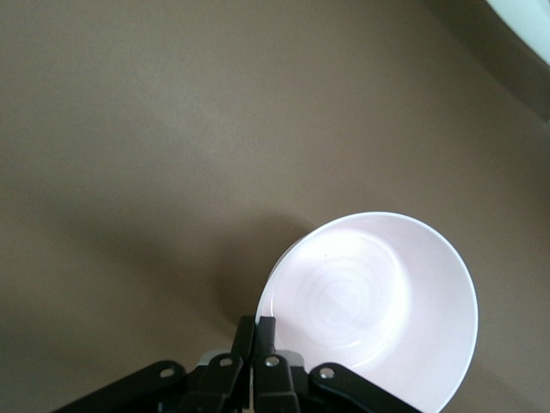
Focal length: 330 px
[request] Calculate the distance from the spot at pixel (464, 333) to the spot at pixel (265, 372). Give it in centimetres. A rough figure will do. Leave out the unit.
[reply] 12
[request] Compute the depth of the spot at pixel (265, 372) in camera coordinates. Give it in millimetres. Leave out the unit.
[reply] 111
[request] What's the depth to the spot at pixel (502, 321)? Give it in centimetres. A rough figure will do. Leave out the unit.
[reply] 38
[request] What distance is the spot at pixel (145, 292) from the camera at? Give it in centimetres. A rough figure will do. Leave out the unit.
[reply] 29
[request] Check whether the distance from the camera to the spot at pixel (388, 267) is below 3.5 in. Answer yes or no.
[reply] no
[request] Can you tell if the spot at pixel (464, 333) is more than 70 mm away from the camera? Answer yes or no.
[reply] yes
